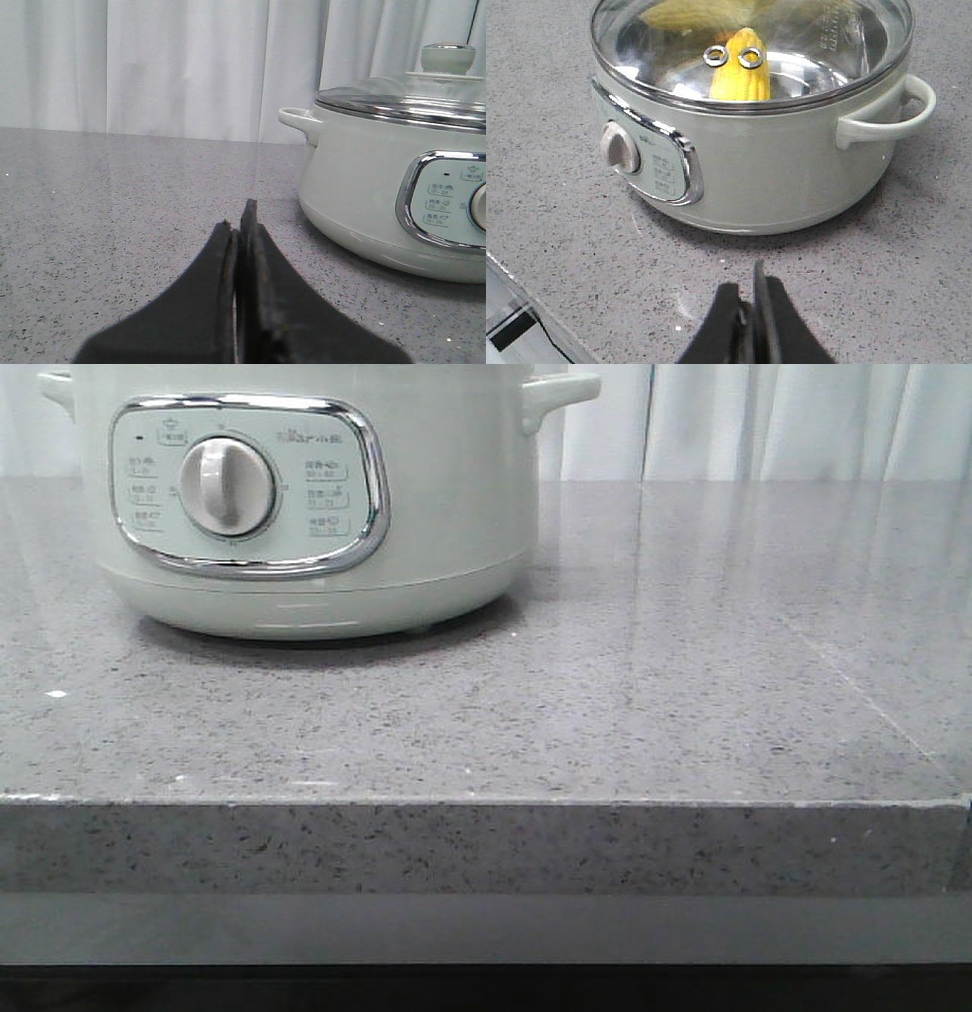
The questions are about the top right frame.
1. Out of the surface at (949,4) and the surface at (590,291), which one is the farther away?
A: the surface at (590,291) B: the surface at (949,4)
B
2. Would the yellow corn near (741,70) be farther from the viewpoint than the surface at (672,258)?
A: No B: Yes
A
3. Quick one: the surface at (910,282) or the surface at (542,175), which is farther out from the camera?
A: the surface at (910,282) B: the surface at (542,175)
B
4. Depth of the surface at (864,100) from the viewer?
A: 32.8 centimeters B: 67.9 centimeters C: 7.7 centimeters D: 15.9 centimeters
A
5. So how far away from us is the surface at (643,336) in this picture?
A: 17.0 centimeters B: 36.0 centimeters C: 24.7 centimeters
B
